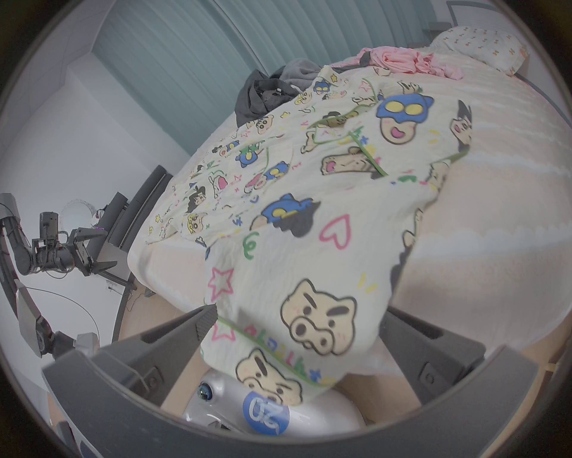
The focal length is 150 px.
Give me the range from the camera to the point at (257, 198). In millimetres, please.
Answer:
~160 millimetres
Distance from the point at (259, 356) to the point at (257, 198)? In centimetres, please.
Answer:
~13.8 centimetres
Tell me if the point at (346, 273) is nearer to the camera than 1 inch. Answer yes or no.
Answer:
No
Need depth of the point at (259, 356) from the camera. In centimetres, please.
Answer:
~7.7 centimetres
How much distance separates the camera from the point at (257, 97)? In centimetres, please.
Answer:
~34.1 centimetres
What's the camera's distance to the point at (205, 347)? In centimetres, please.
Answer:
~9.1 centimetres
